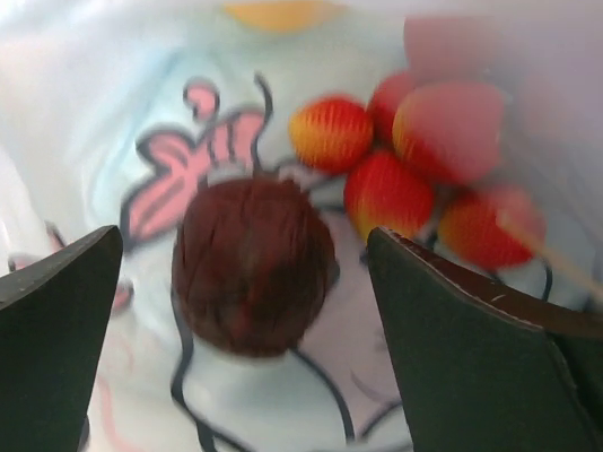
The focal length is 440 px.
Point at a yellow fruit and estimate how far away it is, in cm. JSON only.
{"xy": [286, 15], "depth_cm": 24.3}
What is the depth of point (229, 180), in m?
0.17
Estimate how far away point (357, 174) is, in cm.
19.2
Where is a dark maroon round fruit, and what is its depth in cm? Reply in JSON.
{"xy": [253, 264], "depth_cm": 15.2}
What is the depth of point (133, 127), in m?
0.24
